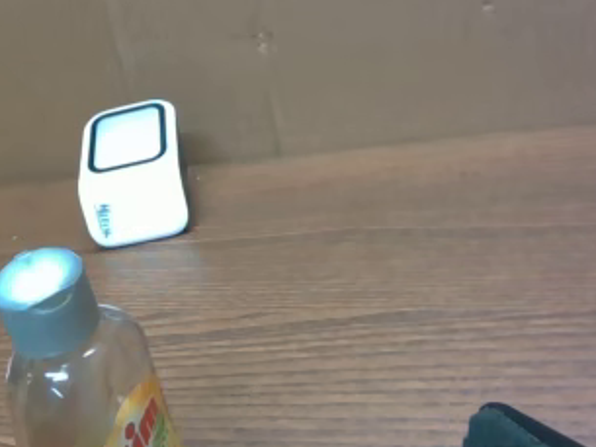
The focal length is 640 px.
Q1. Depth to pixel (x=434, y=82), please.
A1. About 59.4 centimeters

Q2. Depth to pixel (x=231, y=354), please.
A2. About 39.4 centimeters

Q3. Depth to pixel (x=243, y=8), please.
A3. About 58.2 centimeters

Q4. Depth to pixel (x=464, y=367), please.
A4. About 36.2 centimeters

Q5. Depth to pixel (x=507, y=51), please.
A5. About 57.2 centimeters

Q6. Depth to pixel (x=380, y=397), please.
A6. About 35.0 centimeters

